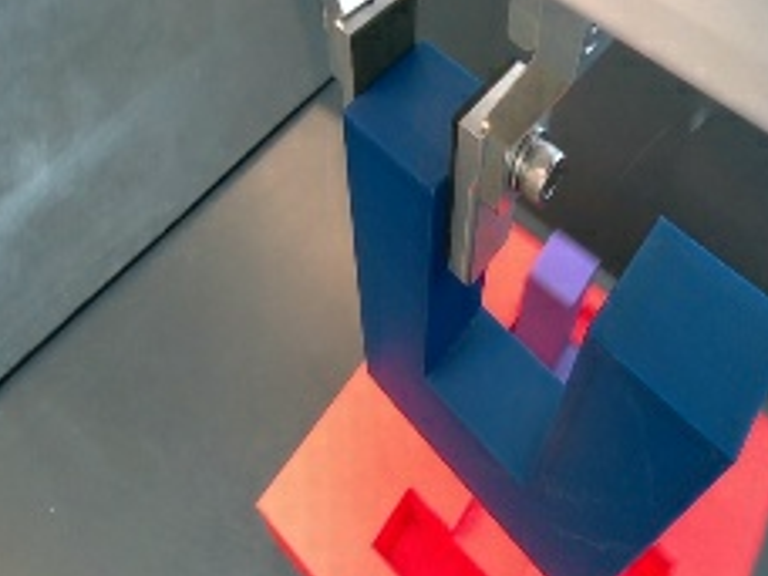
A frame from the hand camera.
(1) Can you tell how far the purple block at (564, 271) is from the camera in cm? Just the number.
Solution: 30.3
